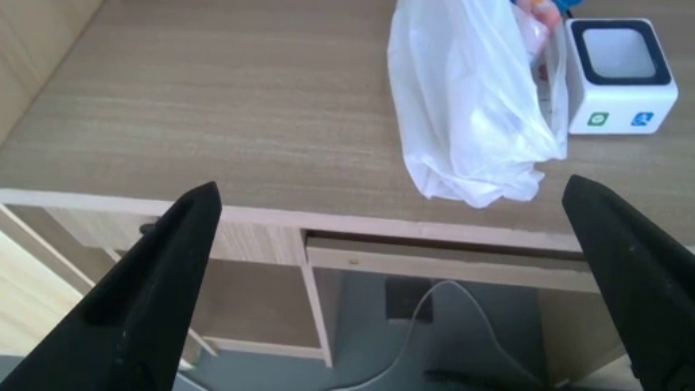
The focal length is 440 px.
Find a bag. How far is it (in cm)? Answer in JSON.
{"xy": [478, 132], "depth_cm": 33.3}
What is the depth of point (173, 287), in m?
0.097
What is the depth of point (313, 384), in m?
0.968
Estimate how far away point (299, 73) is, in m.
0.500
